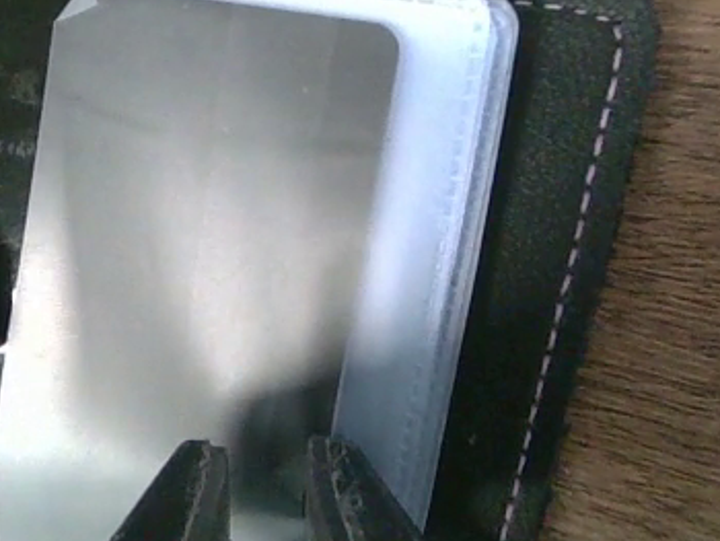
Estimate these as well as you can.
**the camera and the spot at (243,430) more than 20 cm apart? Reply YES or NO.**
NO.

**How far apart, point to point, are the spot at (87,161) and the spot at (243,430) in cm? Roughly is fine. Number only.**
4

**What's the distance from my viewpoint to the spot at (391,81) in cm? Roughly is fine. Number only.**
8

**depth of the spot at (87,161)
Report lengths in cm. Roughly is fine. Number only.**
10

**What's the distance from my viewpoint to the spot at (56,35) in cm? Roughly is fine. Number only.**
10

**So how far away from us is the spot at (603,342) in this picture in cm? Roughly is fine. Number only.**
9

